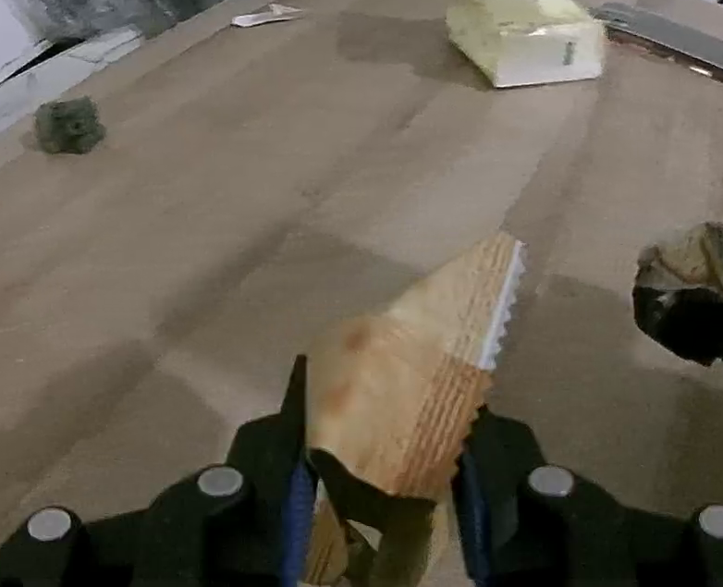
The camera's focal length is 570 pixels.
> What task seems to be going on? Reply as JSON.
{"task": "picking up a crumpled wrapper-like item from a surface with a gripper"}
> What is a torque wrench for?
A torque wrench is used to tighten a bolt or nut to a set torque.
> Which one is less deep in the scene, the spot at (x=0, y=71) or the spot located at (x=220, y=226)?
the spot located at (x=220, y=226)
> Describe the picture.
A black gripper holds a tan, striped, crumpled item with a jagged edge above a brown surface, with a pale yellow boxy item, a small dark green lump and other scattered things around it.
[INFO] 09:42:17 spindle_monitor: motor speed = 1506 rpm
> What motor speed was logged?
The logged motor speed was 1506 rpm.
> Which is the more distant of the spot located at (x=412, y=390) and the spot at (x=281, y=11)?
the spot at (x=281, y=11)
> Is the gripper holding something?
Yes, there is a tan, crumpled item between its jaws.
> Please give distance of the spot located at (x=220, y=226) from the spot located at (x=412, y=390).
23.8 centimetres
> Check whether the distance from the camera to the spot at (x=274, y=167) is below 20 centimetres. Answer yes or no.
no
